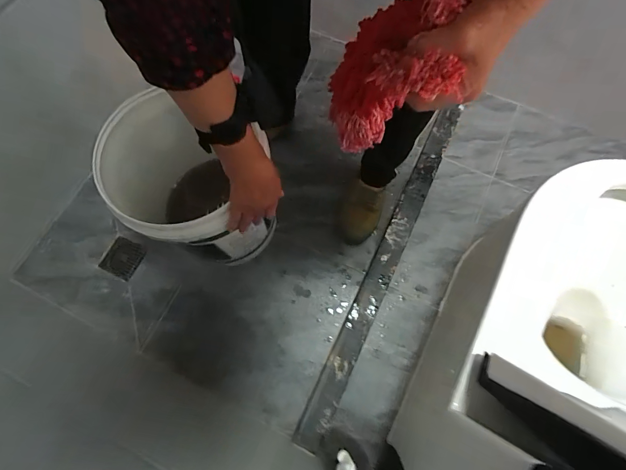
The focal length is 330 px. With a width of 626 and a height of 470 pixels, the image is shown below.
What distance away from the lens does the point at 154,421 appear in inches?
29.21

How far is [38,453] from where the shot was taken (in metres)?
0.639

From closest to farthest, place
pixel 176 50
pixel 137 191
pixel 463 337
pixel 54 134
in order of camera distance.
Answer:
pixel 176 50 < pixel 137 191 < pixel 463 337 < pixel 54 134

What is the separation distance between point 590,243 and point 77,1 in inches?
47.90

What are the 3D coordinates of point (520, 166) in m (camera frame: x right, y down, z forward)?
(0.624, -0.205, 0.986)

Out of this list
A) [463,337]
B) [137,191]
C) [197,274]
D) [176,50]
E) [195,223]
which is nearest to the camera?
[176,50]

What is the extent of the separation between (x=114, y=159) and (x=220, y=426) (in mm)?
604

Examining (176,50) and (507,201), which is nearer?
(176,50)

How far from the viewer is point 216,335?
80.9 cm

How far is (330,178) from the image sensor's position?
949mm

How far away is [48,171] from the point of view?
93.5 cm

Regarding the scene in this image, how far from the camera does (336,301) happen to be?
816mm

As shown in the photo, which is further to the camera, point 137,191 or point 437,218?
point 437,218

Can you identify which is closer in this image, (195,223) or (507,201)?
(195,223)

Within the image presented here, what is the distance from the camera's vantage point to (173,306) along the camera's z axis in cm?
81.1

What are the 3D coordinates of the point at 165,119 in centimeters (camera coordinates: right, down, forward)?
(-29.2, -22.7, 64.8)

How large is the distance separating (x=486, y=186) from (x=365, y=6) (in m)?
0.574

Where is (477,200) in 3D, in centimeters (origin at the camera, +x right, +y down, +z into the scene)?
(44.9, -9.3, 89.7)

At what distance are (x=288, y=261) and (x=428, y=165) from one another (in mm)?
464

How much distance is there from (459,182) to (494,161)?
12.0 centimetres

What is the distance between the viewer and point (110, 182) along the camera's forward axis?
0.570 meters

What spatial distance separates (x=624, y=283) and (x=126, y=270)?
106.9 centimetres

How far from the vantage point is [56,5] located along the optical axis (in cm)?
73.7
